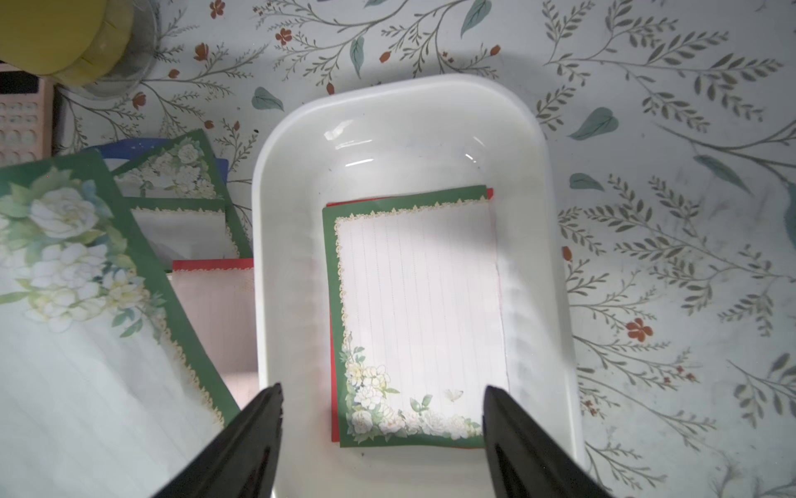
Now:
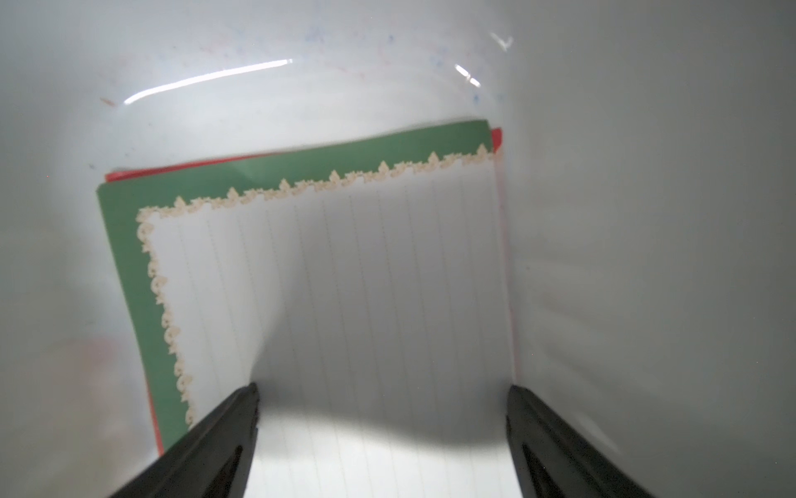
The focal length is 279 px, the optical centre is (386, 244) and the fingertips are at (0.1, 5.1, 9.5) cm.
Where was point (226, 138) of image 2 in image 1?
[372, 189]
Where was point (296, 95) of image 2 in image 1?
[401, 170]
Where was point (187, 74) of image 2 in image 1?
[359, 159]
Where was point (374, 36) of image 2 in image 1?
[432, 143]
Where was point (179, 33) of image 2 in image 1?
[358, 144]
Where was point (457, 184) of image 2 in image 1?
[470, 213]
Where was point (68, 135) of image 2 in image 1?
[315, 185]
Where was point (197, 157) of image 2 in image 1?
[360, 196]
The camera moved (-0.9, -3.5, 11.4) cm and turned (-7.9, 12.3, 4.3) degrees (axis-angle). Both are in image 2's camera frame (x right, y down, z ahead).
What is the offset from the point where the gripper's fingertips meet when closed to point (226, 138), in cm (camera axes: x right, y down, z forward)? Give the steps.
Same point in image 1: (372, 189)
Lens distortion: small
Corrected for the turn = (372, 189) rotated by (7.9, -12.3, -4.3) degrees = (303, 148)
Disparity in x = 303 - 226 = 77 px
Pixels from centre = 303 - 386 = -83 px
Depth = (focal length * move right - pixels from centre * move ahead) / disparity = (279 * (-0.9) - (-83) * 11.4) / 77 = (-251.1 - (-946.2)) / 77 = 695.1 / 77 = 9.0 cm
Right of the camera ~ -5.2 cm
Down from the camera ~ -3.2 cm
Offset = (right, down, depth) - fingertips = (-5.2, -3.2, 9.0) - (0.1, 5.1, 9.5) = (-5.3, -8.3, -0.5) cm
If I closed now, would that point be between the fingertips? no
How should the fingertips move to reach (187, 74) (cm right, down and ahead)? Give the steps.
Same point in image 1: (359, 159)
Lens distortion: small
Corrected for the turn = (359, 159) rotated by (7.9, -12.3, -4.3) degrees = (284, 114)
Disparity in x = 284 - 187 = 97 px
Pixels from centre = 284 - 386 = -102 px
Depth = (focal length * move right - pixels from centre * move ahead) / disparity = (279 * (-0.9) - (-102) * 11.4) / 97 = (-251.1 - (-1162.8)) / 97 = 911.7 / 97 = 9.4 cm
Right of the camera ~ -6.7 cm
Down from the camera ~ -5.3 cm
Offset = (right, down, depth) - fingertips = (-6.7, -5.3, 9.4) - (0.1, 5.1, 9.5) = (-6.8, -10.4, -0.1) cm
If I closed now, would that point be between the fingertips? no
